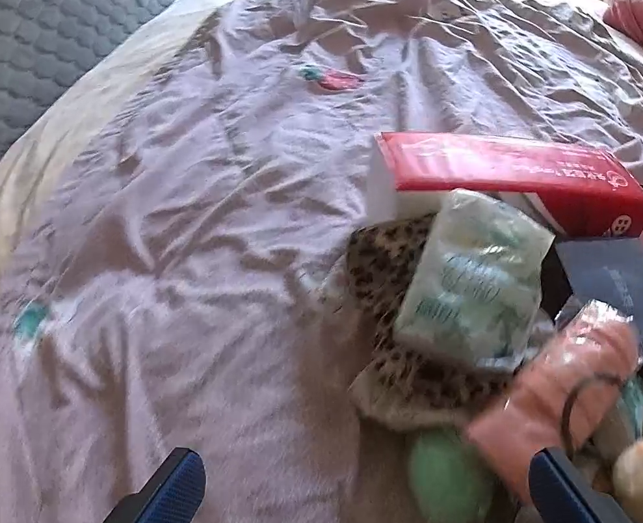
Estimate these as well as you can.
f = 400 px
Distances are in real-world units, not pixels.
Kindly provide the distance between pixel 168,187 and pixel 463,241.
As the crow flies, pixel 168,187 to pixel 463,241 is 24.3 centimeters.
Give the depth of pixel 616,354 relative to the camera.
The range from the camera to pixel 616,354 is 13.6 centimeters.
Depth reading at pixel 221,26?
From where the picture was taken, pixel 221,26 is about 49.2 centimeters away.
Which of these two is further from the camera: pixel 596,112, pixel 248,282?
Looking at pixel 596,112 and pixel 248,282, the one further back is pixel 596,112.
